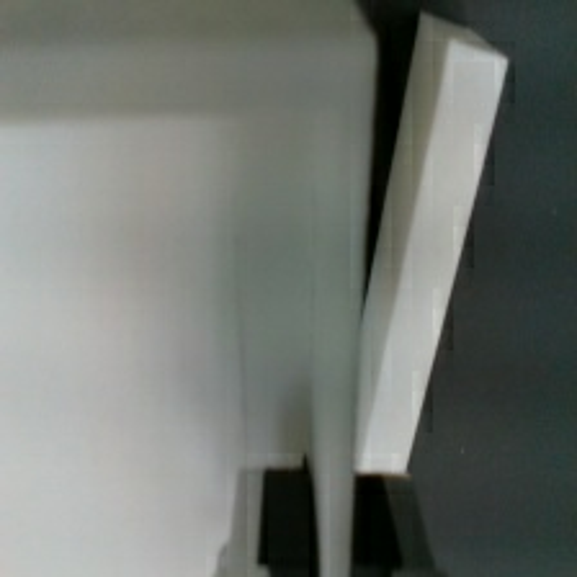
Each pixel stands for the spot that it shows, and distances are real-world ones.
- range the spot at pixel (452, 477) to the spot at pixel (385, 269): 4 inches.
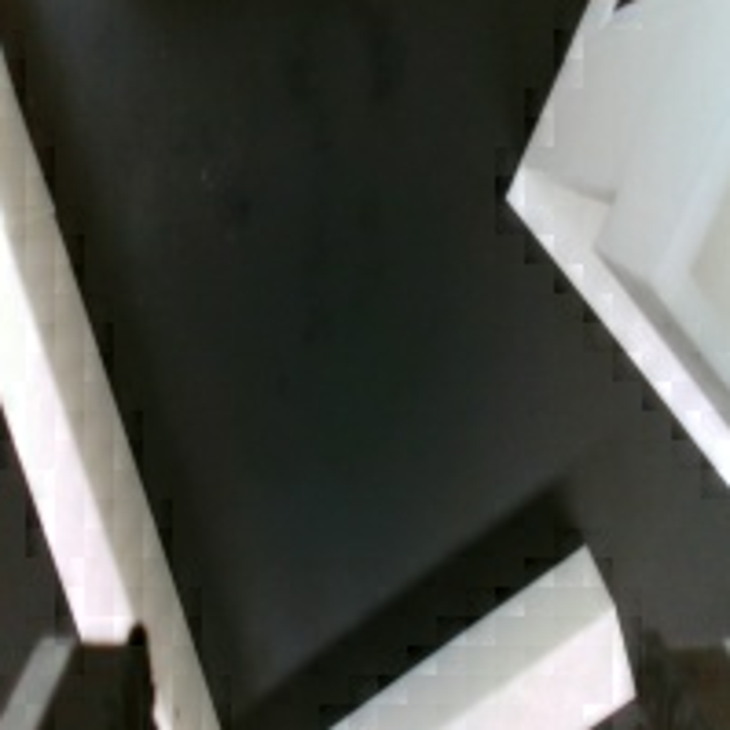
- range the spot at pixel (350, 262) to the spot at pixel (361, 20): 2 inches.
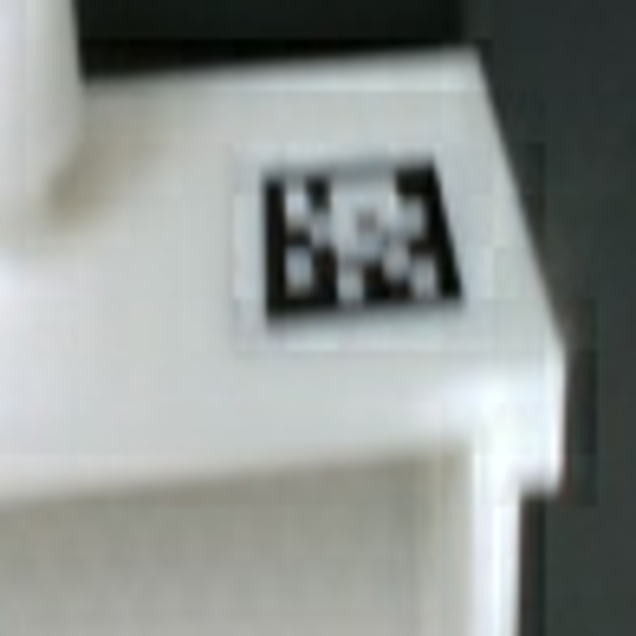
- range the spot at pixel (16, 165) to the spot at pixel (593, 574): 4 inches.
